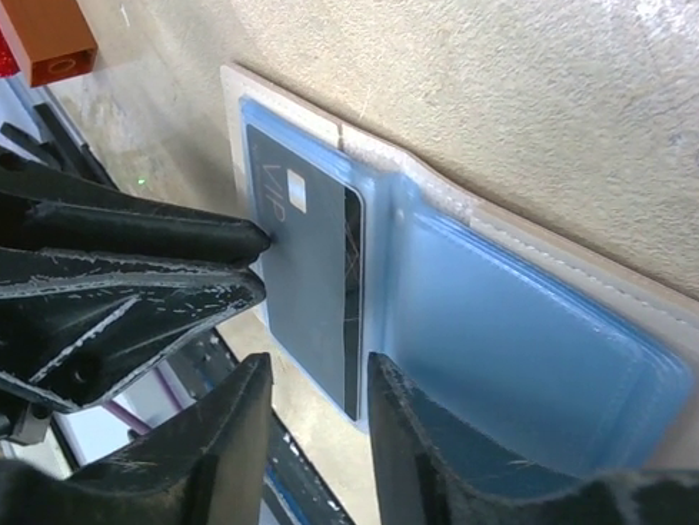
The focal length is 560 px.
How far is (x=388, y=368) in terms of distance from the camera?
0.125 meters

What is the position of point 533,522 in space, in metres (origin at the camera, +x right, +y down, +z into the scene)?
(0.013, 0.019, 0.041)

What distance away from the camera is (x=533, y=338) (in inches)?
4.39

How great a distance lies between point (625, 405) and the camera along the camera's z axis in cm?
10.1

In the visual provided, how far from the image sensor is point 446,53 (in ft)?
0.354

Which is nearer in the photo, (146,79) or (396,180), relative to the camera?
(396,180)

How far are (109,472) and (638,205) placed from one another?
0.283ft

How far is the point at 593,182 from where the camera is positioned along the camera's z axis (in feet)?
0.312

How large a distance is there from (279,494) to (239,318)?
125 millimetres

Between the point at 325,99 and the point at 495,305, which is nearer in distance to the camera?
the point at 495,305

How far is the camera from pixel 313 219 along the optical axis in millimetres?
155

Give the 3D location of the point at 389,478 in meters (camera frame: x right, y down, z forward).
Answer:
(0.007, 0.038, 0.096)

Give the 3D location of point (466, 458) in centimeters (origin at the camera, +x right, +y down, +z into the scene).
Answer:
(1.6, 2.7, 7.7)

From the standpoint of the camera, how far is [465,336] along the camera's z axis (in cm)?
12.7

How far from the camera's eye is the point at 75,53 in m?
0.262

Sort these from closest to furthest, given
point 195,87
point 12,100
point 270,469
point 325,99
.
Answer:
point 325,99, point 195,87, point 270,469, point 12,100

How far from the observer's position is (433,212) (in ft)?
0.403

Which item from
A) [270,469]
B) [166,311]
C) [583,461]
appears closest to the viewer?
[583,461]

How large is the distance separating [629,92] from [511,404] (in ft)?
0.222

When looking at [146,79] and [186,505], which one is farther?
[146,79]

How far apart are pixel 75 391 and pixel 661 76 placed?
0.182m

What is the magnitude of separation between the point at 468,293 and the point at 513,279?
0.043 feet

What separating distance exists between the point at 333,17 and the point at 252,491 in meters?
0.103
